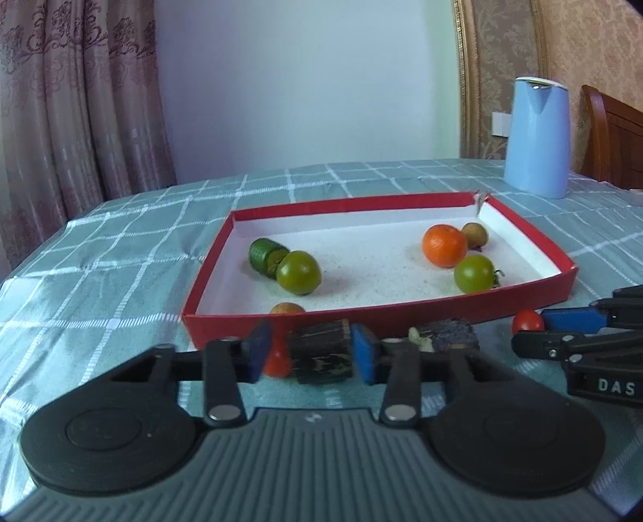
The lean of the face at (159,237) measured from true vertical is 90°.
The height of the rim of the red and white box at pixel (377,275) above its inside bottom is 33mm.
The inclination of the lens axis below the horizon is 31°.
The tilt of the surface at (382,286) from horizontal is 1°.
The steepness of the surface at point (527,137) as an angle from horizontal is 83°.
